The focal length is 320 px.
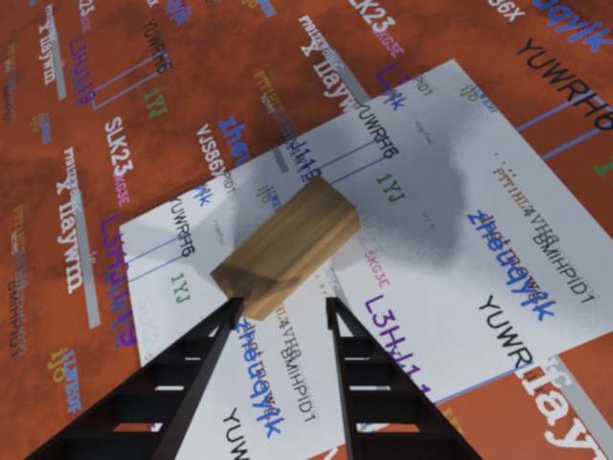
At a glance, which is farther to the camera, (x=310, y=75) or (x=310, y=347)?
(x=310, y=75)

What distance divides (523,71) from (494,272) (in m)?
0.114

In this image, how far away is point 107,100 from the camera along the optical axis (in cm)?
24.2

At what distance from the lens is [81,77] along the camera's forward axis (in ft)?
0.852

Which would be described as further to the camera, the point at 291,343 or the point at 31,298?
the point at 31,298

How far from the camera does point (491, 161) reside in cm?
14.6

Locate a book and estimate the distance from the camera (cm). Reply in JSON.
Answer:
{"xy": [415, 271], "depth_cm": 13.8}

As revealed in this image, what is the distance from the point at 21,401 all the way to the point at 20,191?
0.465ft

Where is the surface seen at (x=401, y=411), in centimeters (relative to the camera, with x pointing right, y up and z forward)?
(2.0, -3.9, 7.0)

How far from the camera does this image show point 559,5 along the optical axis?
0.583ft

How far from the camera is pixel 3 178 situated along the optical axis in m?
0.240

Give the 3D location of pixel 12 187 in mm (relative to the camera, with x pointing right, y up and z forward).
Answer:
(-212, 31, 234)

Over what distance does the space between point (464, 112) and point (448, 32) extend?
2.64 inches

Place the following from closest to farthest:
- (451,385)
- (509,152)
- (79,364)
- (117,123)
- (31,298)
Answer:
(451,385), (509,152), (79,364), (31,298), (117,123)

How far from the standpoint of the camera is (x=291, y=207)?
13.5 cm

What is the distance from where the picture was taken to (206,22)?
246 millimetres

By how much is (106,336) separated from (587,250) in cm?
22.7

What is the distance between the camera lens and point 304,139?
0.573 ft

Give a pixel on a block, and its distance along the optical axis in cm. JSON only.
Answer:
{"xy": [287, 248], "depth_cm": 12.9}
